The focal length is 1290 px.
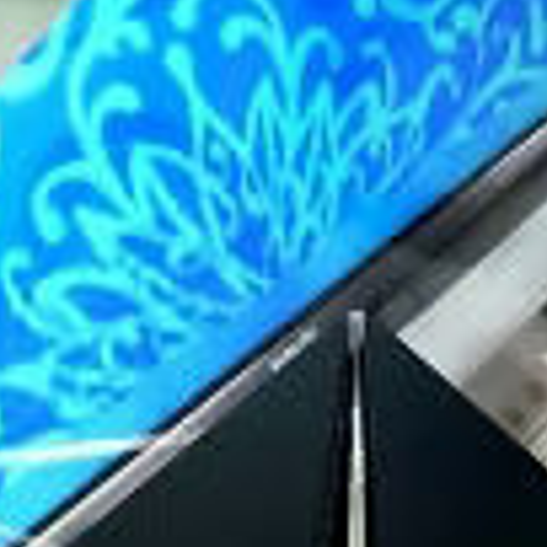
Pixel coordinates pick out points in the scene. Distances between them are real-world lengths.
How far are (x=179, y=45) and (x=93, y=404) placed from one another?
0.141m

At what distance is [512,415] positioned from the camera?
607mm

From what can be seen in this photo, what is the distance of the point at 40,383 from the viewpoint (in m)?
0.468

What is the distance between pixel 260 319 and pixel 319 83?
104 mm

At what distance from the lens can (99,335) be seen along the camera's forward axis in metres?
0.483

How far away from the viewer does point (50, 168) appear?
46.6cm

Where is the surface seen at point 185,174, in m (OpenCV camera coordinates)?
(-0.034, -0.039, 0.504)

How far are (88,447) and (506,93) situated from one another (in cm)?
27.8

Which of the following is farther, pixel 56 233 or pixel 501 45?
pixel 501 45

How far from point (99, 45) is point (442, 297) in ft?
0.631

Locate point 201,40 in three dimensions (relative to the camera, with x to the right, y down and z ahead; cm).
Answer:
(-2.9, -9.2, 50.6)

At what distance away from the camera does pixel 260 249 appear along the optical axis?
53.1cm

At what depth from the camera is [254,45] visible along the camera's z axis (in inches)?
20.61

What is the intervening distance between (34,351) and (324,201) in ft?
0.487

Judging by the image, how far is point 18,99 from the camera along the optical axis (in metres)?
0.457

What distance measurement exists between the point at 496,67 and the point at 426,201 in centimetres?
8.3

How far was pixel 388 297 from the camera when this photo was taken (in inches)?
22.46

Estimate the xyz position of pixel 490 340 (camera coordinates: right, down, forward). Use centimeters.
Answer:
(9.9, 3.1, 58.8)

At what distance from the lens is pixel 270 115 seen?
1.740ft
